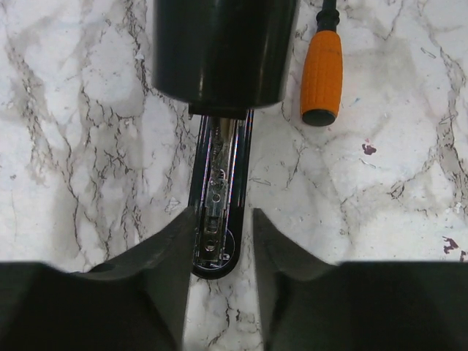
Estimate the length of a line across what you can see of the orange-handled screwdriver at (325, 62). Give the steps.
Physical size ≈ 2.4 cm
Edge pixels: (305, 61), (342, 64)
Size in pixels = √((342 - 305)² + (64 - 61)²) = 37 px
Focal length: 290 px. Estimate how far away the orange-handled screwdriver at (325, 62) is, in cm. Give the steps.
Depth = focal length · physical size / size in pixels = 290 · 2.4 / 37 = 18.8 cm
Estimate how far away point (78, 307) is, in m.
0.049
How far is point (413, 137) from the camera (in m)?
0.198
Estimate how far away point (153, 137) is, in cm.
21.1
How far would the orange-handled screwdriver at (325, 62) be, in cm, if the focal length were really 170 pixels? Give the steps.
Depth = focal length · physical size / size in pixels = 170 · 2.4 / 37 = 11.0 cm
